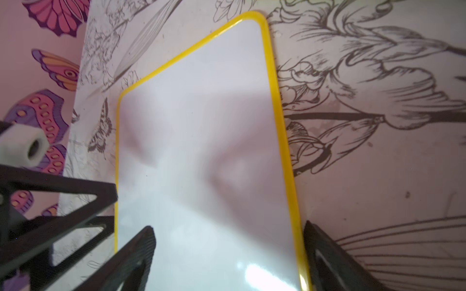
teleop check: sideways distance from claw to the whiteboard located at column 206, row 184? Use inches. Positive means right. -> -0.8
how far till the fingertips are even with the whiteboard located at column 206, row 184
Use inches. -> 1.8
